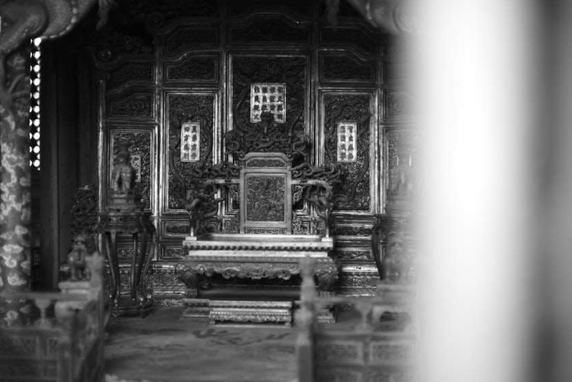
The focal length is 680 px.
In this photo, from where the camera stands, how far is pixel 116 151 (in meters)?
7.38

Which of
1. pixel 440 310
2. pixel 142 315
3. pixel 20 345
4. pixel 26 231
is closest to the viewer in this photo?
pixel 440 310

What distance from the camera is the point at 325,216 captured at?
7036mm

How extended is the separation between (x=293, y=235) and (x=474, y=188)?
5.98 metres

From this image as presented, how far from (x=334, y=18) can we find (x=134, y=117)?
310 centimetres

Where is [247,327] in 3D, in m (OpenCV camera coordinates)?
(-0.35, 1.23, 6.11)

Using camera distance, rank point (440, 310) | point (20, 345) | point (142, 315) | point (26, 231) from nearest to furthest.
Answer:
point (440, 310) < point (20, 345) < point (26, 231) < point (142, 315)

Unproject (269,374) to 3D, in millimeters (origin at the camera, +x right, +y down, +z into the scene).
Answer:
(-114, 1246, 4638)

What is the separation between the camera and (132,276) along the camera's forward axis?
6.73 meters

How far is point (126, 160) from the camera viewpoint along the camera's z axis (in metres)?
6.78

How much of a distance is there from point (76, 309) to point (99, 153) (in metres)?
2.44

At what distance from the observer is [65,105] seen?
729cm

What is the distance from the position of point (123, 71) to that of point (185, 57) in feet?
2.28

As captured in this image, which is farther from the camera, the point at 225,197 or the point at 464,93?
the point at 225,197

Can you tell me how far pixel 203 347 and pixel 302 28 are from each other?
3.72m

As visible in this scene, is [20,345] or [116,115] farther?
[116,115]

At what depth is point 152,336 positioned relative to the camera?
5776 mm

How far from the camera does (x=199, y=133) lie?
24.4 feet

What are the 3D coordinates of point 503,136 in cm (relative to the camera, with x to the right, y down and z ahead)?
(30, -8, 96)

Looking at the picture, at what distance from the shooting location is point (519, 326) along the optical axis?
952mm

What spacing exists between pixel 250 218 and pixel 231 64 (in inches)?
67.1

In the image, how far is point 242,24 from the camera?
7.40 metres

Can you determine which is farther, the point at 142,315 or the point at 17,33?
the point at 142,315
